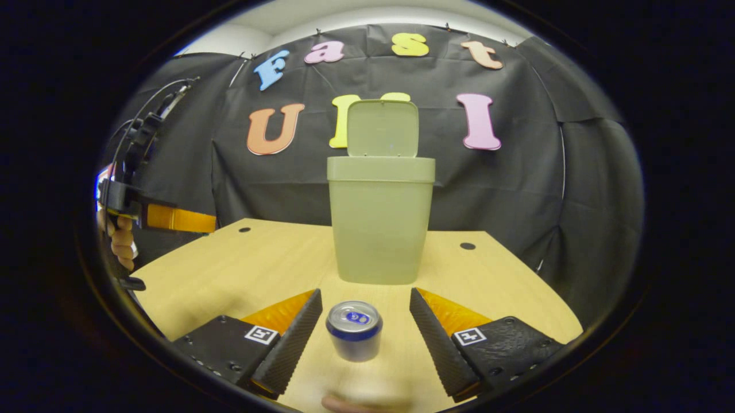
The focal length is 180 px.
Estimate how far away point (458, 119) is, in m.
0.590
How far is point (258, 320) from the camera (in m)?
0.079
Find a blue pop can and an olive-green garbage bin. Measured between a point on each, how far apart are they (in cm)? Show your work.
Blue pop can: at (354, 328), depth: about 12.8 cm
Olive-green garbage bin: at (379, 223), depth: about 33.0 cm
Difference across the image: about 9.6 cm
Depth difference = 33.0 - 12.8 = 20.2 cm
Total distance = sqrt(difference across the image^2 + depth difference^2) = sqrt(9.6^2 + 20.2^2) = 22.4 cm
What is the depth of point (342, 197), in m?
0.318
